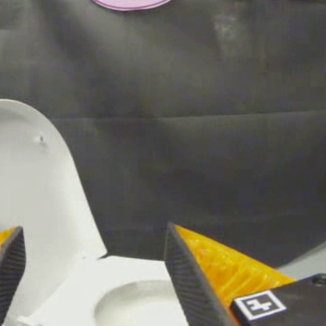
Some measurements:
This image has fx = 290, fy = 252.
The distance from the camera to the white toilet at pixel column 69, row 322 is 15.6 inches.
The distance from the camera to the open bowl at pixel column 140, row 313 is 19.5 inches.
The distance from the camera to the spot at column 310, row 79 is 29.1 inches.
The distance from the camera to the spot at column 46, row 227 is 19.6 inches.
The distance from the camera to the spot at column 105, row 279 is 19.5 inches.
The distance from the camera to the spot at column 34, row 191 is 18.7 inches.
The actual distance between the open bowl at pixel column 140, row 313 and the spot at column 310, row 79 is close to 30.9 inches.
